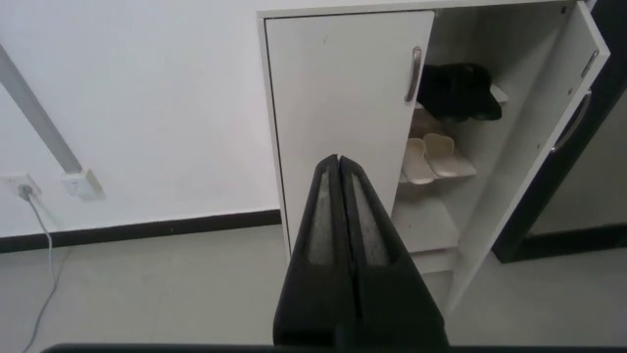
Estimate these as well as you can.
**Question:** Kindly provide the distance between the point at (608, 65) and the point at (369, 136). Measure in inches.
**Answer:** Roughly 18.0 in

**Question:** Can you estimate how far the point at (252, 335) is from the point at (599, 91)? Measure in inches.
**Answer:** Roughly 35.3 in

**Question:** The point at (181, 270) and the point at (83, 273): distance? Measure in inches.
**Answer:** Roughly 11.2 in

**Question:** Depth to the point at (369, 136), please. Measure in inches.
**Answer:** Roughly 21.2 in

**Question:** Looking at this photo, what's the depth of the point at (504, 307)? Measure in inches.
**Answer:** Roughly 33.5 in

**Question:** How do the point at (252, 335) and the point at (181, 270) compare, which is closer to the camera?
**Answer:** The point at (252, 335)

